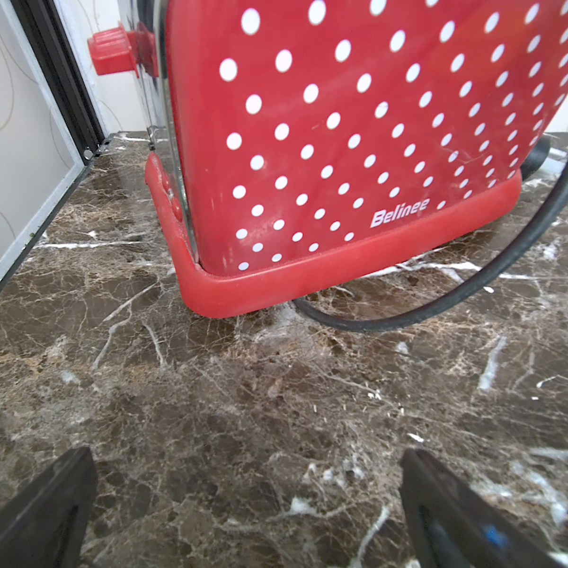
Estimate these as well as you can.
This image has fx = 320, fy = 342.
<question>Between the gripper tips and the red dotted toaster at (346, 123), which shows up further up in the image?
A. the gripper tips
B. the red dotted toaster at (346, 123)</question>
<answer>B</answer>
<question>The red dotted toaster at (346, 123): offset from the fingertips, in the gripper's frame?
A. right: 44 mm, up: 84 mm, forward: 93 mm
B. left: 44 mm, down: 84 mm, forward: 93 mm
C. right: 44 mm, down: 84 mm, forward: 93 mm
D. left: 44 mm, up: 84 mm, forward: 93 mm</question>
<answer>A</answer>
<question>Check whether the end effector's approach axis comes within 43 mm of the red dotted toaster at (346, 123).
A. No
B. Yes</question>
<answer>A</answer>
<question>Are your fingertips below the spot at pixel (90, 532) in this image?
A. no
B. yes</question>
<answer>A</answer>
